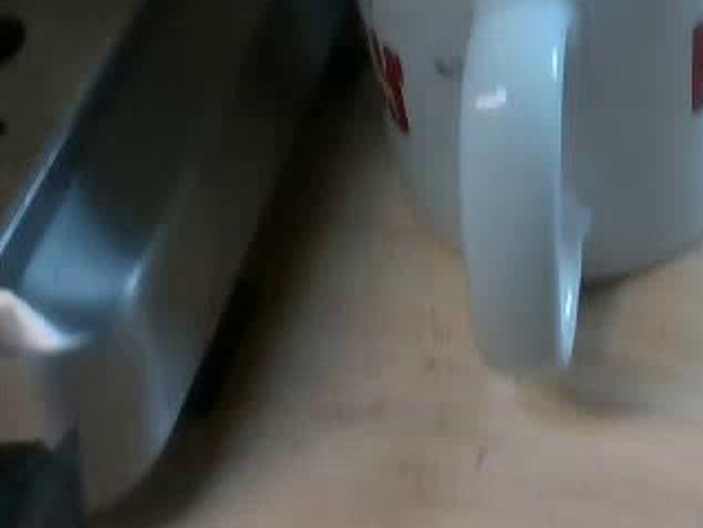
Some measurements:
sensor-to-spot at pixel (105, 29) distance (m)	0.277
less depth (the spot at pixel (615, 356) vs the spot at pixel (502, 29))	spot at pixel (502, 29)
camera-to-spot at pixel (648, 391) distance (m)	0.265
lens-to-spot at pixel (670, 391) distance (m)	0.264
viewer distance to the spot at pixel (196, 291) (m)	0.259
